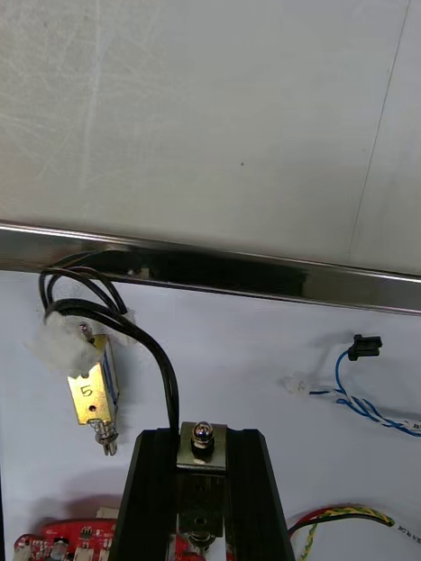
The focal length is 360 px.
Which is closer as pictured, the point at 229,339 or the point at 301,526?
the point at 229,339

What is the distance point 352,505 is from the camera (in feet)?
0.586

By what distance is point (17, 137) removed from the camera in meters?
0.113

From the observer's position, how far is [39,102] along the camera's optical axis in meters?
0.110

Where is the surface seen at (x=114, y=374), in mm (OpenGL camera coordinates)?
(-38, -37, -140)

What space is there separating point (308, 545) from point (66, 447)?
0.136 meters

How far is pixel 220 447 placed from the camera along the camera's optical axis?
9.8cm

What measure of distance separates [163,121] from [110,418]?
108mm

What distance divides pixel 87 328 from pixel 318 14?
0.425ft

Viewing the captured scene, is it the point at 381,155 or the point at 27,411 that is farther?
the point at 27,411

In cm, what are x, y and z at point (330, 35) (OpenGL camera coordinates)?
(3.8, 7.7, -11.0)

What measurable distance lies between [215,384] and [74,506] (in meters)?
0.095

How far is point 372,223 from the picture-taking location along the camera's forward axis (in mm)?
131

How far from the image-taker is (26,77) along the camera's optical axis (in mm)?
108

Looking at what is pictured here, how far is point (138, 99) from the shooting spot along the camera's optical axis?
0.368 ft

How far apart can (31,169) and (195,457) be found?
10.4 cm

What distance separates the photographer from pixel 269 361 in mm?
147

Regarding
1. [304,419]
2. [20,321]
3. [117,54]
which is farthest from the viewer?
[304,419]

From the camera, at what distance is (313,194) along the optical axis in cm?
12.6

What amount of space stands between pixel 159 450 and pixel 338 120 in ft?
0.384

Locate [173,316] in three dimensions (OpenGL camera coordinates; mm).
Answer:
(-14, -14, -138)

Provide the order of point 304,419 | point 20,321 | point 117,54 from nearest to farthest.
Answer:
point 117,54, point 20,321, point 304,419

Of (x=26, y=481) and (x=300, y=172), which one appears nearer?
(x=300, y=172)
